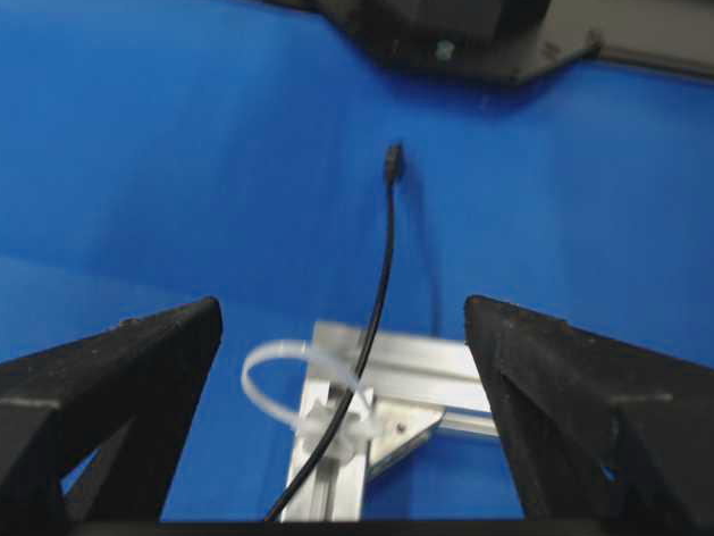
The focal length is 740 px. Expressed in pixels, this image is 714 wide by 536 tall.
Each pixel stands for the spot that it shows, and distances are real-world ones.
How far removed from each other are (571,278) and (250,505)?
0.199 metres

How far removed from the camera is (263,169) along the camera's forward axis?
402mm

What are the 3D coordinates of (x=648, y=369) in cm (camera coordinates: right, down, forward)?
(4.1, 1.4, 10.3)

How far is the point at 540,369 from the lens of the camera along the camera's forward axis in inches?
4.43

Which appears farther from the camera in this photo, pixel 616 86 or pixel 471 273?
pixel 616 86

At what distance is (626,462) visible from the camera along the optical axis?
86mm

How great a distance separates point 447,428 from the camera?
1.017 ft

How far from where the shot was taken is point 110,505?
0.116 metres

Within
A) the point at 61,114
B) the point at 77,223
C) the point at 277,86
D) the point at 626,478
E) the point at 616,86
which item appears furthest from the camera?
the point at 616,86

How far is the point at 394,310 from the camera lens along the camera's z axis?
0.356m

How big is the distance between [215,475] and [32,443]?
0.225m

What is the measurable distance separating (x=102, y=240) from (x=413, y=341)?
16.2 centimetres

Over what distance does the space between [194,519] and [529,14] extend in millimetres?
360

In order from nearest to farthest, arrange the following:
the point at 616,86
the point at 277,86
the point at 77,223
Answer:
1. the point at 77,223
2. the point at 277,86
3. the point at 616,86

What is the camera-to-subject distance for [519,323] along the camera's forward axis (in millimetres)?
126

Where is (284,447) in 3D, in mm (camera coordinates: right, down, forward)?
(-30, 75, 307)

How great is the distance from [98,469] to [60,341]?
0.222 metres

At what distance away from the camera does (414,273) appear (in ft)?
1.218

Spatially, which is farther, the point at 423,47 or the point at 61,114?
the point at 423,47

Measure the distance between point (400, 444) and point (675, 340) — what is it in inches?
6.42

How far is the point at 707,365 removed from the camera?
35.9 centimetres

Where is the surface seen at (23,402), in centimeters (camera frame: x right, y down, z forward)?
(-4.2, 1.7, 9.2)

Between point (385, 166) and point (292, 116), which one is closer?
point (385, 166)
